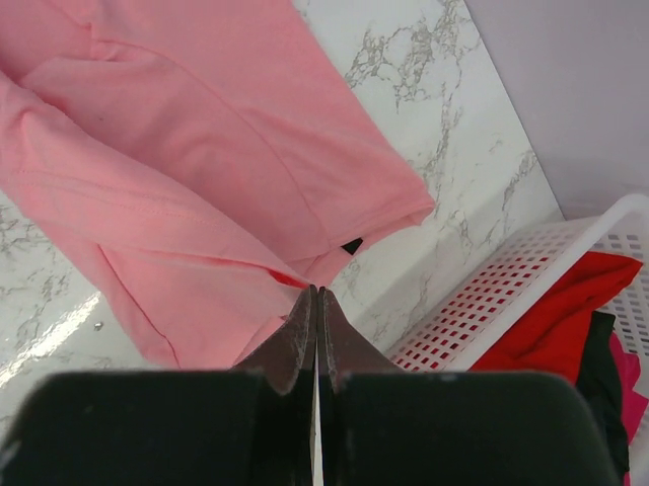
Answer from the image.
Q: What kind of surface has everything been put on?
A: A white surface with grey marble-like veining
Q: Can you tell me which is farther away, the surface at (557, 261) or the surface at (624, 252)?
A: surface at (624, 252)
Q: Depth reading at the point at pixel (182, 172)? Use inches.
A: 10.8
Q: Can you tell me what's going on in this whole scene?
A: A dark two-fingered gripper points down at a pink piece of clothing spread loosely on a pale, marble-patterned surface. To the right is a white plastic basket with holes in its sides, holding red, dark and bright pink fabric. A plain greyish area fills the top right corner.
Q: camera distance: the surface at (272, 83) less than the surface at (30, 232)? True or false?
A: False
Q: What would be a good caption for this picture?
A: A robot gripper hovers over a pink garment beside a basket of laundry.
